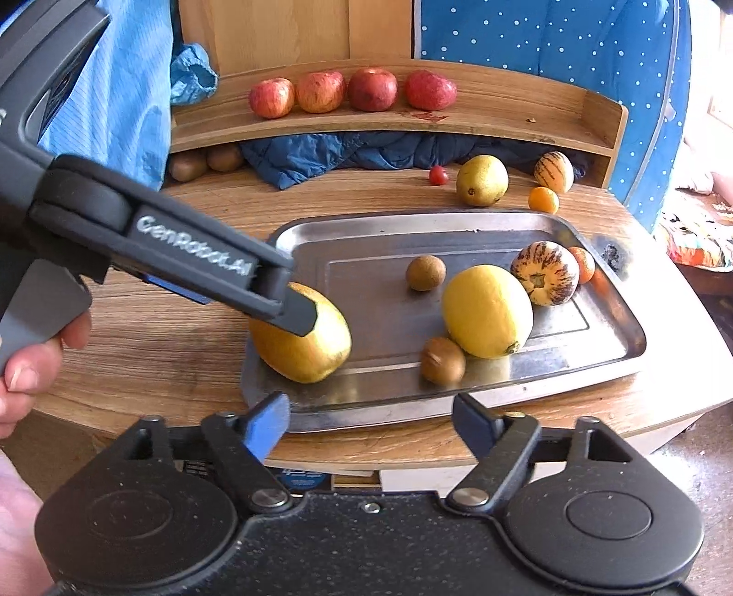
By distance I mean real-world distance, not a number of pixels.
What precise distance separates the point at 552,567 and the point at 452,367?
164 mm

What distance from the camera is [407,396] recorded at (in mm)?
208

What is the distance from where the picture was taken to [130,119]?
31.3 cm

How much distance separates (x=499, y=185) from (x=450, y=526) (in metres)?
0.350

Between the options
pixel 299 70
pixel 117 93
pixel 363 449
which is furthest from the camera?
pixel 299 70

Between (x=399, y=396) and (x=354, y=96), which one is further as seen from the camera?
(x=354, y=96)

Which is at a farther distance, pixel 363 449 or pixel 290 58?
pixel 290 58

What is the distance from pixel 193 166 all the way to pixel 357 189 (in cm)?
25.2

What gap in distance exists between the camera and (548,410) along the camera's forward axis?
0.637 ft

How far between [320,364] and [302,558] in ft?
0.474

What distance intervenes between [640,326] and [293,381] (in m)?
0.275

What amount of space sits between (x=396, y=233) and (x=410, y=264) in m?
0.045

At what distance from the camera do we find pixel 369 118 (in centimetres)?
38.2

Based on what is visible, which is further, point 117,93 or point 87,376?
point 117,93

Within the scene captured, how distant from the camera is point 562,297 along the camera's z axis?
230mm

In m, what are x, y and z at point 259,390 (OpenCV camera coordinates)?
(-0.067, 0.044, 0.194)

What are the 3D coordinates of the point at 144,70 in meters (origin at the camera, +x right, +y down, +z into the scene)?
(-0.312, -0.338, 0.299)

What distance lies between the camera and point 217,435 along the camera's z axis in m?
0.079

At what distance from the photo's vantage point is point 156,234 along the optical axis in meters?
0.076

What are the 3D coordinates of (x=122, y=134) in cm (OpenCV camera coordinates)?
(-32.9, -24.0, 31.6)

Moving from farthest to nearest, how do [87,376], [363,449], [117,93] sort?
1. [117,93]
2. [87,376]
3. [363,449]

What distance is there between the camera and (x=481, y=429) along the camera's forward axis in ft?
0.339

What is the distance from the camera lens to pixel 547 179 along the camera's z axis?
37.4 centimetres
